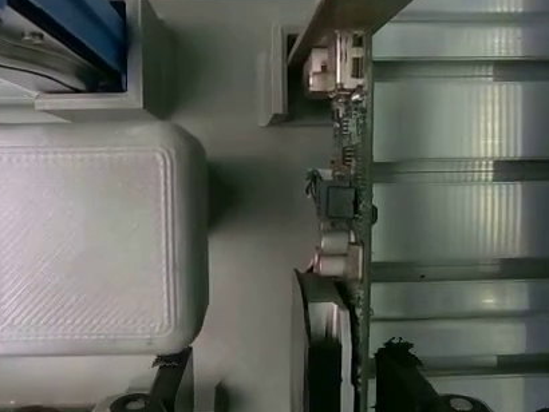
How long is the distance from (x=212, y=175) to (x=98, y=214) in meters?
0.140

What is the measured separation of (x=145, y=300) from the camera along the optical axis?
2.42 inches

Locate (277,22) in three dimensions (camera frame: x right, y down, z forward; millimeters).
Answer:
(1, -69, 198)

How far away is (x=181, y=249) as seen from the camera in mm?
62

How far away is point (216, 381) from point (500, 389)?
116 millimetres

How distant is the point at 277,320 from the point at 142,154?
6.10 inches

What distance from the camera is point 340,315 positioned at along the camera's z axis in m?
0.132

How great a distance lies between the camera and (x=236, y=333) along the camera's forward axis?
0.674ft

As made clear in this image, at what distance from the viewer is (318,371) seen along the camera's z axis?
0.131 meters

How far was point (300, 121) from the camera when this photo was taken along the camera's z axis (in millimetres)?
193

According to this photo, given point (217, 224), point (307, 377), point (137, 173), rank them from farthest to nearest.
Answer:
point (217, 224) → point (307, 377) → point (137, 173)

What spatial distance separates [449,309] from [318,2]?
15.4 cm

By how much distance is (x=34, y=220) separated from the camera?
60 millimetres

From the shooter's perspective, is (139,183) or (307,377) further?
(307,377)

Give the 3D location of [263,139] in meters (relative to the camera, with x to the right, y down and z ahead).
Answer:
(-0.004, -0.025, 0.201)

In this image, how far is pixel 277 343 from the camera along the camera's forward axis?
0.207 m

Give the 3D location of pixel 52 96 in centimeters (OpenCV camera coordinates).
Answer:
(-6.7, -3.3, 15.6)

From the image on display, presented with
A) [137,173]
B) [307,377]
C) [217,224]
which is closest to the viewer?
[137,173]

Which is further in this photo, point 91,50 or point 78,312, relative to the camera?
point 91,50

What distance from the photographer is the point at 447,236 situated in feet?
0.695

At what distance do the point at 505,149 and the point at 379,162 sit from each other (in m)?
0.050

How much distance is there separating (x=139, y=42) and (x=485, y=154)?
0.137 metres

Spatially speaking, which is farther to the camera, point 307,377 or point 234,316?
point 234,316
